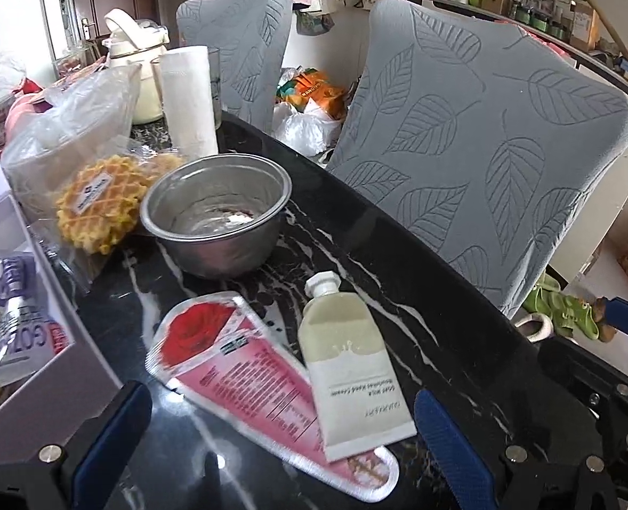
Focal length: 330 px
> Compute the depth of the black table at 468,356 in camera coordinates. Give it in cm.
19.0 cm
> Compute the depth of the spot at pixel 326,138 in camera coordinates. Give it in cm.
172.0 cm
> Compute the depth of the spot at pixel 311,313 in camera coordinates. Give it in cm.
17.2 cm
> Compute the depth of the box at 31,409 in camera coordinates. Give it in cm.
9.8 cm
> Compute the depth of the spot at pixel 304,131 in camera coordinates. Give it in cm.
164.6 cm
